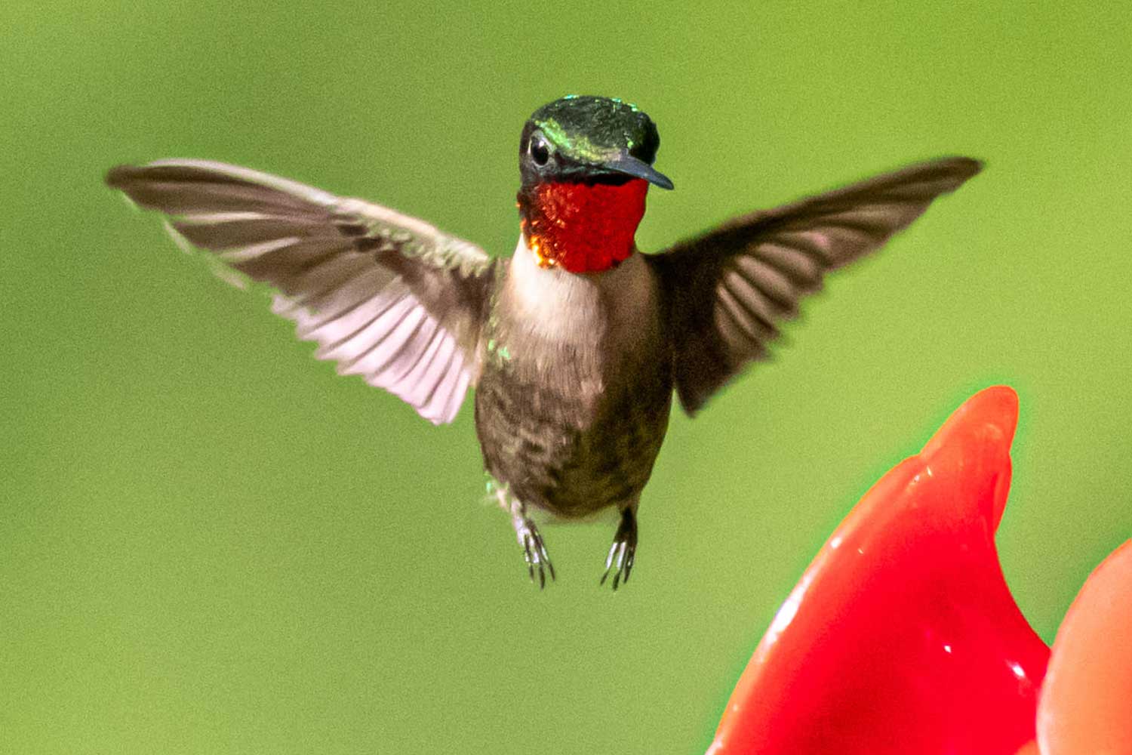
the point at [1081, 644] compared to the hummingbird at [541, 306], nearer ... The point at [1081, 644]
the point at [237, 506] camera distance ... 264 mm
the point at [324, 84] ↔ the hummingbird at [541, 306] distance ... 86 mm
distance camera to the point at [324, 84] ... 256 mm
